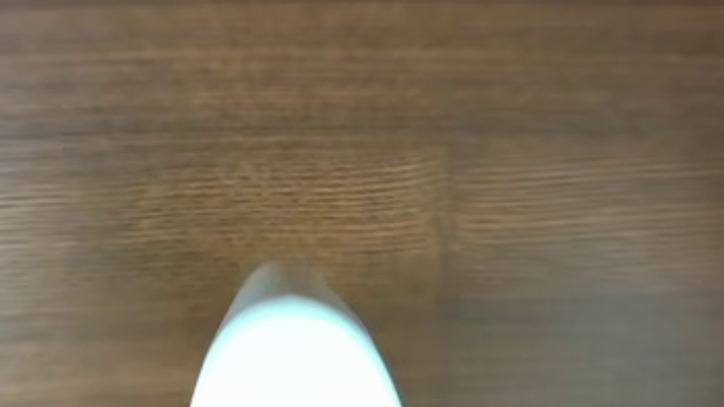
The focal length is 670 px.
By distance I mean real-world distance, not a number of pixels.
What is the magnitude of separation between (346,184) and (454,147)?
0.117ft

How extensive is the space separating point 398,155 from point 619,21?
3.27 inches

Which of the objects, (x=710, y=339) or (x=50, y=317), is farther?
(x=710, y=339)

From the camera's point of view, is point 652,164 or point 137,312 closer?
point 137,312

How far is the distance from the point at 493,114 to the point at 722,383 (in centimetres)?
11.5

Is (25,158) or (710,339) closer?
(25,158)

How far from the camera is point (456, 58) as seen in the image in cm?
21.6

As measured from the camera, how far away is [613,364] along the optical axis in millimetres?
217

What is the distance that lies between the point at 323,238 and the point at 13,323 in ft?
0.322

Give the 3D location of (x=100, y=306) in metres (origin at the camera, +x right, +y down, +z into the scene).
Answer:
(-0.080, 0.032, 0.199)

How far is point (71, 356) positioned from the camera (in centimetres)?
19.7

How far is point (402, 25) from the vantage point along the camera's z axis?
0.215 meters

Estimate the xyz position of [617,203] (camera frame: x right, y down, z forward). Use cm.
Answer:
(8.1, 0.0, 22.0)

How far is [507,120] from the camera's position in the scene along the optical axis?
0.217m

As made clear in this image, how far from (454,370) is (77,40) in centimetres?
15.4

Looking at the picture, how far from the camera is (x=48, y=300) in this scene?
0.646ft

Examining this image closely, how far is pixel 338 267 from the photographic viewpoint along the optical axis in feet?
0.682

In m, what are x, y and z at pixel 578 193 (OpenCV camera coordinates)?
(0.068, -0.003, 0.218)

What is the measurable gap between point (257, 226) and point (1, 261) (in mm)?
79

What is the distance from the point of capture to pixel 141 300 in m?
0.200

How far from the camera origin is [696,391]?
0.219 m
